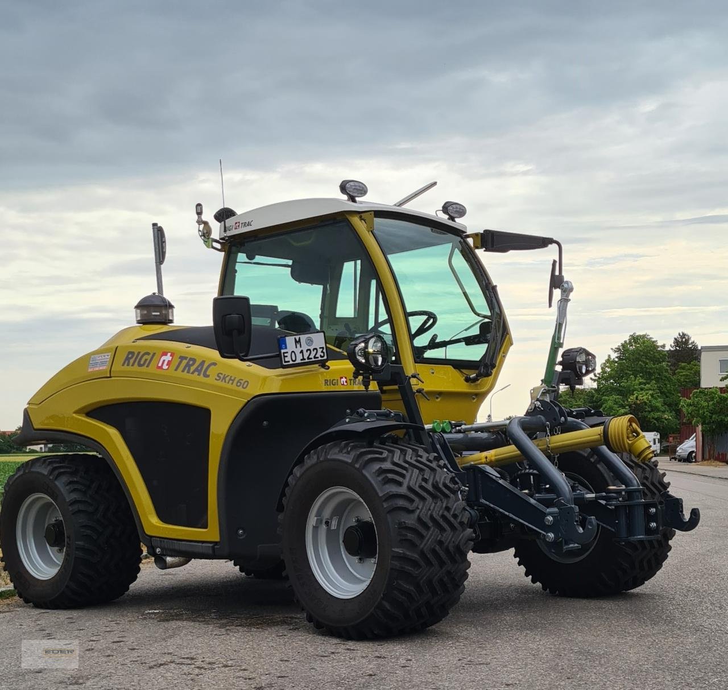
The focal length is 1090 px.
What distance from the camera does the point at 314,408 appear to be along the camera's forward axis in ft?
22.6

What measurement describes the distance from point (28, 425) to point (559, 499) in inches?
178

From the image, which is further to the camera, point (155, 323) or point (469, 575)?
point (469, 575)

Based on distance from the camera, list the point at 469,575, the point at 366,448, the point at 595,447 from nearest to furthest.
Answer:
the point at 366,448 → the point at 595,447 → the point at 469,575

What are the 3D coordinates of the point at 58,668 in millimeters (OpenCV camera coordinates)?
(-1542, 1633, 5484)

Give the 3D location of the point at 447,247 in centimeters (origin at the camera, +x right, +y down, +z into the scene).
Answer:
(60, -70, 778)

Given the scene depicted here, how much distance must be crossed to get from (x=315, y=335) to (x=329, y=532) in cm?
118

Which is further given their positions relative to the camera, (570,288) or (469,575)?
(469,575)

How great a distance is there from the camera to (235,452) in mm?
6879

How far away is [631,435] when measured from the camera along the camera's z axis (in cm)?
662

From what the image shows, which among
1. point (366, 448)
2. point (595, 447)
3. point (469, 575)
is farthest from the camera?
point (469, 575)

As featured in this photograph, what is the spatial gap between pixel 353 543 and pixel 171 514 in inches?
69.9

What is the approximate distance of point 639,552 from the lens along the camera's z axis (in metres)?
7.46

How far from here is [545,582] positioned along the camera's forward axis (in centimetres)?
798

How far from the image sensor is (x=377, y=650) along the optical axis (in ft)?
18.8

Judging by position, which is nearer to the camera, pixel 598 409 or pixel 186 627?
pixel 186 627

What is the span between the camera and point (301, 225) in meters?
7.68

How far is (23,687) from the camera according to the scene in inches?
201

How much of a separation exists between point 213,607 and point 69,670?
2.24 metres

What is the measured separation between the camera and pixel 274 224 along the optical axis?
784cm

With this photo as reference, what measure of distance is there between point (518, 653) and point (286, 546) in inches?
60.6

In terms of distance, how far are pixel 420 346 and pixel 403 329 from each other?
0.63 feet

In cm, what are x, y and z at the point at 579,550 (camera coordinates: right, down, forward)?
(150, 142, 754)
